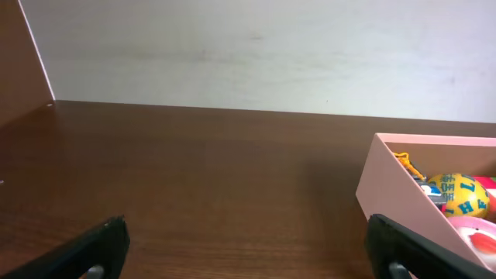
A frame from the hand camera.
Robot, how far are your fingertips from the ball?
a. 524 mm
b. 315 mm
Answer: b
